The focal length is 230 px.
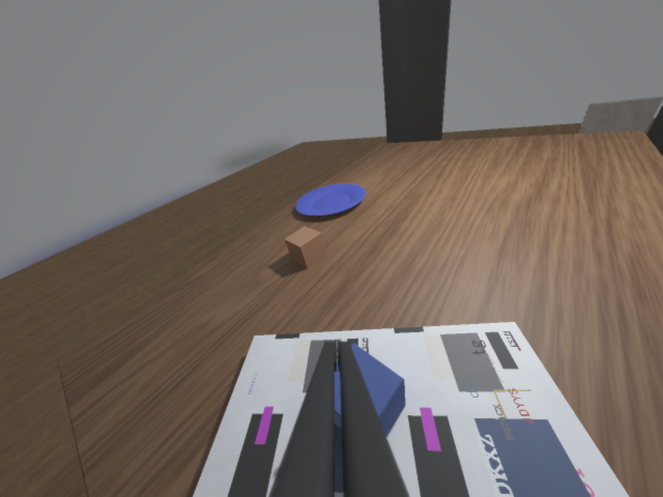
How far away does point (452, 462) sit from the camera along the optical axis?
0.142 meters

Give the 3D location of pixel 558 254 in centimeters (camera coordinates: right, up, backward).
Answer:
(27.4, -0.7, -28.0)

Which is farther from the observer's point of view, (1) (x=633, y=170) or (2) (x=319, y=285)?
(1) (x=633, y=170)

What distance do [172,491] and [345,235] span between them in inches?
13.51

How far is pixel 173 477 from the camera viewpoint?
7.09 inches

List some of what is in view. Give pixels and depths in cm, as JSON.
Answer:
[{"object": "book", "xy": [445, 424], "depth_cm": 15.7}, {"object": "plate", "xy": [330, 199], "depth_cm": 53.8}, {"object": "cube", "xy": [306, 246], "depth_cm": 33.8}]

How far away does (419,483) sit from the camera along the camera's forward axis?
138 millimetres

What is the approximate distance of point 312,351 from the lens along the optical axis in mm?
220

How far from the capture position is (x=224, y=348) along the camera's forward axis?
0.268 metres

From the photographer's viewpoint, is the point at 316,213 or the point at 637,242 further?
the point at 316,213

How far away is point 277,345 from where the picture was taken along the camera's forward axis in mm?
234

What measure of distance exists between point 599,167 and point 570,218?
8.18 inches

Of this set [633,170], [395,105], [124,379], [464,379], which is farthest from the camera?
[395,105]

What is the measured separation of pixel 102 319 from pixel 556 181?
2554mm

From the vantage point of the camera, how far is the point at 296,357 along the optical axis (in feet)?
0.716

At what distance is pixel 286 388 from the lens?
197mm

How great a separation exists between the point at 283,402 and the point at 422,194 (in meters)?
0.435

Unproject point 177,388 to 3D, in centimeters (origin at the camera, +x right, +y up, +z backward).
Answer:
(-15.8, -14.5, -23.9)
